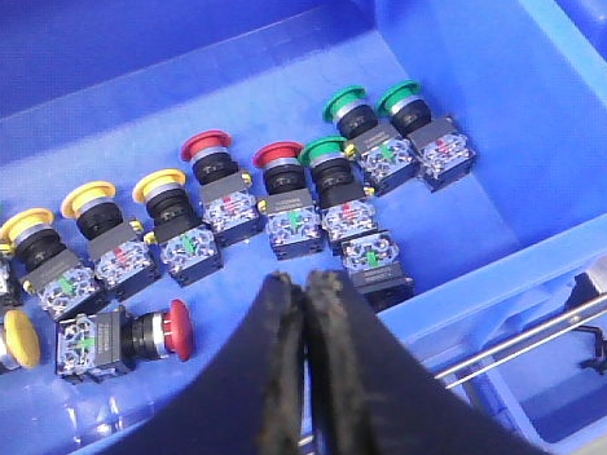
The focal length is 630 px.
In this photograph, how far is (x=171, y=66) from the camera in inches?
20.08

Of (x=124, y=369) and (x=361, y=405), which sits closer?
(x=361, y=405)

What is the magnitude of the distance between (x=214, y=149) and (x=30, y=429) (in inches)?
8.24

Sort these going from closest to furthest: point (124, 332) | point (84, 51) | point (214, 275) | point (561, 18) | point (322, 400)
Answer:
point (322, 400) < point (561, 18) < point (124, 332) < point (214, 275) < point (84, 51)

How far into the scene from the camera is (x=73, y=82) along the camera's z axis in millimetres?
490

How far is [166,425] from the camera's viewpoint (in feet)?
0.225

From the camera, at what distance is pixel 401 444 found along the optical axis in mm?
64

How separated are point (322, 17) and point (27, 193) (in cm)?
27.3

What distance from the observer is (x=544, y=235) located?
398 mm

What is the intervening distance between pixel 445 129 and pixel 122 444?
40.3 cm

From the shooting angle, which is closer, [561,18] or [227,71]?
[561,18]

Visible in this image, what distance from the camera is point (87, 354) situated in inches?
15.30

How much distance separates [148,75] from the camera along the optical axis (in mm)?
507

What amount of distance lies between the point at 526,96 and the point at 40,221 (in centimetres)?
31.8

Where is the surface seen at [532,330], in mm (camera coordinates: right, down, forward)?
(141, 63, 401)

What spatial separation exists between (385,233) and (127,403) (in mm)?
192

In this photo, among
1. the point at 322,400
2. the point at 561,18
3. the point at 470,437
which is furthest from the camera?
the point at 561,18

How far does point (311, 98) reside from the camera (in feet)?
1.616

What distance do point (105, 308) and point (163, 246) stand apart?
0.056 meters

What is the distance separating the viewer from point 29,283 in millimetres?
412

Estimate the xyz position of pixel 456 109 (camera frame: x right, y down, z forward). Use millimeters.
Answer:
(107, -83, 440)

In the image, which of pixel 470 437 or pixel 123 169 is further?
pixel 123 169

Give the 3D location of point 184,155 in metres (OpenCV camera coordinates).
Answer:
(-0.086, -0.052, 0.455)
